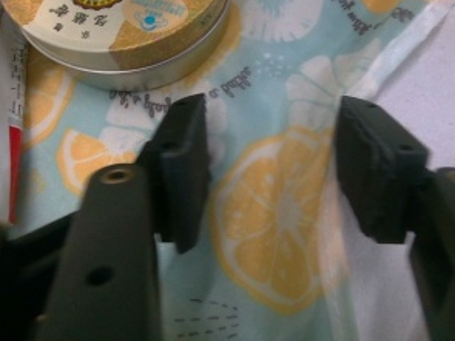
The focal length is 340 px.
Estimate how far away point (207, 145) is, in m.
0.10
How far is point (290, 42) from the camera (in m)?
0.12
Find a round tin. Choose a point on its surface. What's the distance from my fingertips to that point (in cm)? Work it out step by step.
Where the fingertips would meet: pixel (264, 141), depth ≈ 10.8 cm
Round tin: pixel (133, 34), depth ≈ 9.4 cm
Ahead = object depth − fingertip depth = 9.4 − 10.8 = -1.4 cm
Right of the fingertips ≈ -3.7 cm
Down from the fingertips ≈ -2.9 cm
Straight-line distance = √(ahead² + right² + down²) = √((-1.4)² + (-3.7)² + (-2.9)²) = 4.9 cm
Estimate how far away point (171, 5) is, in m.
0.10
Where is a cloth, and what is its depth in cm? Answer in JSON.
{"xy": [327, 28], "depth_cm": 12.3}
